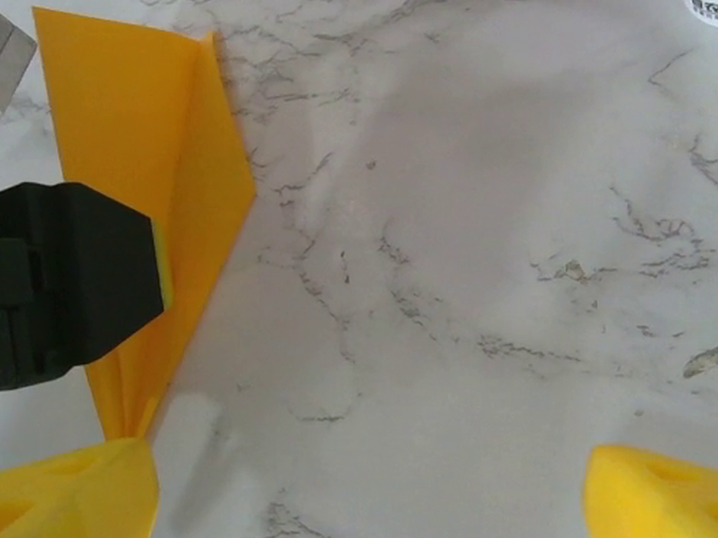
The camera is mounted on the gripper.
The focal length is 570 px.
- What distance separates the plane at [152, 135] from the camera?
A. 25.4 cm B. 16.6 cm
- A. 25.4 cm
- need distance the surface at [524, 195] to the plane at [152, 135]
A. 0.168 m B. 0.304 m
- A. 0.168 m
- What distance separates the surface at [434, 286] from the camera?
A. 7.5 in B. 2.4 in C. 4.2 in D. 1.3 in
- A. 7.5 in
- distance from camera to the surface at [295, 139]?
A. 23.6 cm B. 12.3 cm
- A. 23.6 cm
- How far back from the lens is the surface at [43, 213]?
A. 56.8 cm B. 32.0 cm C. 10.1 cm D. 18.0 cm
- D. 18.0 cm
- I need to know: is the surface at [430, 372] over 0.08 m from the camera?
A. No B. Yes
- B. Yes
